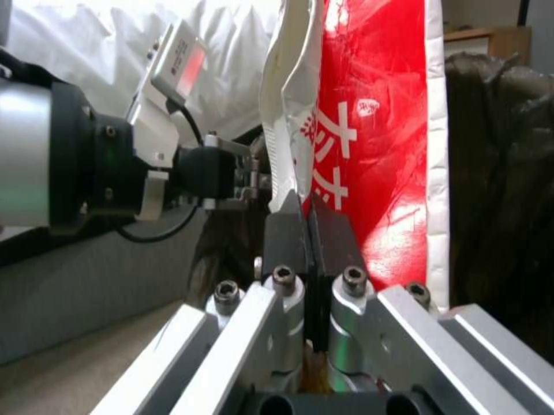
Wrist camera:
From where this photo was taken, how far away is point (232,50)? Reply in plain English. It's 61.5 cm away.
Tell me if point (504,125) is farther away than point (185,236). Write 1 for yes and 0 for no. 0
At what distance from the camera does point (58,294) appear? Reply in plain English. It's about 56.9 cm away.
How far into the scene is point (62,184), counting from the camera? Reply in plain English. 14.6 cm or so.
